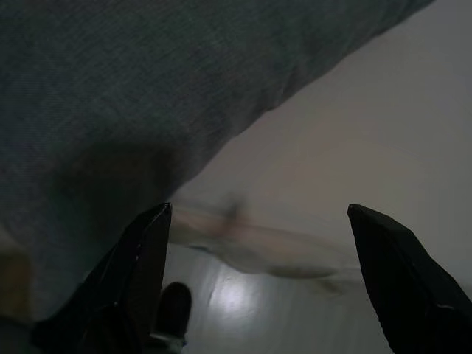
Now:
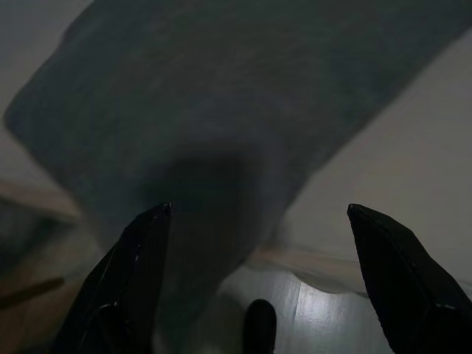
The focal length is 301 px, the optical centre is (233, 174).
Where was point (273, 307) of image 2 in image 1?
[190, 291]
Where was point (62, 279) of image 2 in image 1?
out of view
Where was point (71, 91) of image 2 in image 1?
out of view
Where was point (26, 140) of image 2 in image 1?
out of view
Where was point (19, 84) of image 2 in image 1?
out of view
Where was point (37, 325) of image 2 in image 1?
out of view
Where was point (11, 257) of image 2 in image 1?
out of view
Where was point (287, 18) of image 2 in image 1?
out of view
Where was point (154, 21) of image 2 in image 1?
out of view
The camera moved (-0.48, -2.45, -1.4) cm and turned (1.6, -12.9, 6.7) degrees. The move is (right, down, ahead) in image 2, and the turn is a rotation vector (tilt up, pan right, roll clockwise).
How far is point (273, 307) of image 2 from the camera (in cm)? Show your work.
Same point in image 1: (190, 291)
Lens distortion: small
With the camera's turn undone = (190, 291) rotated by (-1.6, 12.9, -6.7) degrees = (272, 301)
Shift in y = 301 − 307 = -6 px, too small to triangulate
Estimated depth ≈ 78.7 cm
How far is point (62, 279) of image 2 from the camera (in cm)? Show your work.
Same point in image 1: out of view, so can't triangulate
Estimated depth ≈ 89.5 cm
